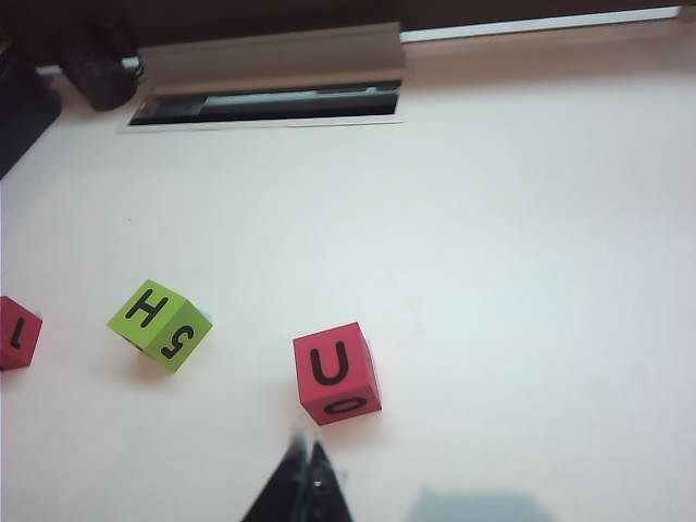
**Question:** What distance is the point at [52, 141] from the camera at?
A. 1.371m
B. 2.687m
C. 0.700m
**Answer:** C

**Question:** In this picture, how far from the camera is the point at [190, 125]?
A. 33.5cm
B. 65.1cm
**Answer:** B

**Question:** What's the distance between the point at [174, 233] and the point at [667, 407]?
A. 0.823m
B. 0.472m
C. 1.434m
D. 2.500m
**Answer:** B

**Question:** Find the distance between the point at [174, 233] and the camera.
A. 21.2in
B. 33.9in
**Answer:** A

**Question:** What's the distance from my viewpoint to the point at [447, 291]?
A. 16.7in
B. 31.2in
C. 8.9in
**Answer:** A

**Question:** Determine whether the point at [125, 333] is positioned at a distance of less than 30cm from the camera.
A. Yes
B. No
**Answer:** B

